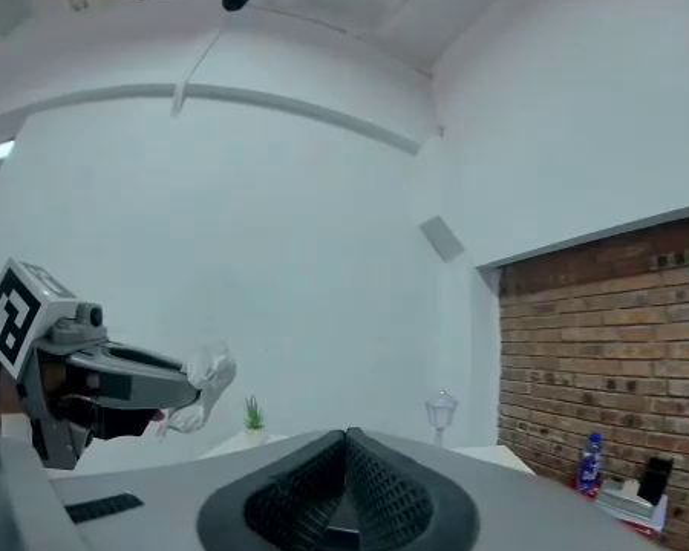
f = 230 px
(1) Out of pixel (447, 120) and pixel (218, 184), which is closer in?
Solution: Pixel (218, 184)
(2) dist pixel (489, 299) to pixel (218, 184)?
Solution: 1.51 metres
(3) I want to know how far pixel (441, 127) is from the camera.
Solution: 1.61 metres
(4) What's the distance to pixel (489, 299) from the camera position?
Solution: 1.20 metres
